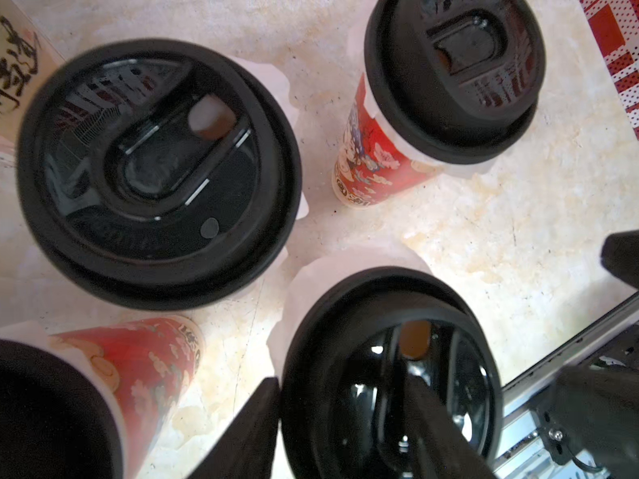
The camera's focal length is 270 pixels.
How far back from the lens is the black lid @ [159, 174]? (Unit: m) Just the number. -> 0.089
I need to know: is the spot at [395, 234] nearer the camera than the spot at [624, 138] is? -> yes
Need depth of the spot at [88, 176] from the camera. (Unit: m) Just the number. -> 0.085
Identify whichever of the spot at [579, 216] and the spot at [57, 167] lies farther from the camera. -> spot at [579, 216]
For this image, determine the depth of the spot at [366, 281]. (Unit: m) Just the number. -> 0.099
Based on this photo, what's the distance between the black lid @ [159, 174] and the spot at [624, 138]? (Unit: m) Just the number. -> 0.579
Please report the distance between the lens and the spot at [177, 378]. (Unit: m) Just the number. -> 0.173
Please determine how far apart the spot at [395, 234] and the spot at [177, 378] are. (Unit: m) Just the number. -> 0.224
